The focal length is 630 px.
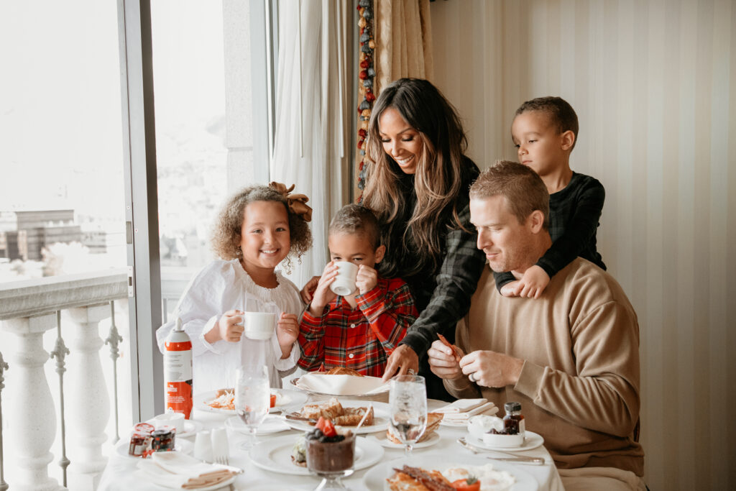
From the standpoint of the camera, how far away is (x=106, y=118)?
2.55m

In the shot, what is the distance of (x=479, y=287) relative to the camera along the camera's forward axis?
2.04 m

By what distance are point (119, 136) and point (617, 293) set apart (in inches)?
72.0

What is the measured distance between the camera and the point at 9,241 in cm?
238

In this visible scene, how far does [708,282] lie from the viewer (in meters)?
3.08

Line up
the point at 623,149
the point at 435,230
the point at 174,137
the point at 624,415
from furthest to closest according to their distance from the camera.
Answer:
1. the point at 174,137
2. the point at 623,149
3. the point at 435,230
4. the point at 624,415

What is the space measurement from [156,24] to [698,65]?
2544 mm

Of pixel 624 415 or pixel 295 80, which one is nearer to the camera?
pixel 624 415

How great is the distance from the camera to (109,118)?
2.53m

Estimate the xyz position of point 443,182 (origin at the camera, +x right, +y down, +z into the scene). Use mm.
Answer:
(261, -215, 2184)

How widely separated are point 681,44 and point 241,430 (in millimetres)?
2781

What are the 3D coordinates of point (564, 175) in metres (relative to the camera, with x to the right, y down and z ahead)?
(0.79, -0.28, 2.55)

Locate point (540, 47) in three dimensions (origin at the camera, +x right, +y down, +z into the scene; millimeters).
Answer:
(901, -1030, 3303)

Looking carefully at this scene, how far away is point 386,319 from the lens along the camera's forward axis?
2113mm

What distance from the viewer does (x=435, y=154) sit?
2189 millimetres

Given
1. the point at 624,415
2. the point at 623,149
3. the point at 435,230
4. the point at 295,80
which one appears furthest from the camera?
the point at 623,149

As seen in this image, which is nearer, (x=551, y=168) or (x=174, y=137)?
(x=551, y=168)

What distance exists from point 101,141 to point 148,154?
48cm

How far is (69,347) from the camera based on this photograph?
272 centimetres

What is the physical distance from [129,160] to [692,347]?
8.93 feet

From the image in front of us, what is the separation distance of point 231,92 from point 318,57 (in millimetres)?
691

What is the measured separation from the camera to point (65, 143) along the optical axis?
8.30 feet

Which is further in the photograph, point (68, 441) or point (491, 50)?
point (491, 50)
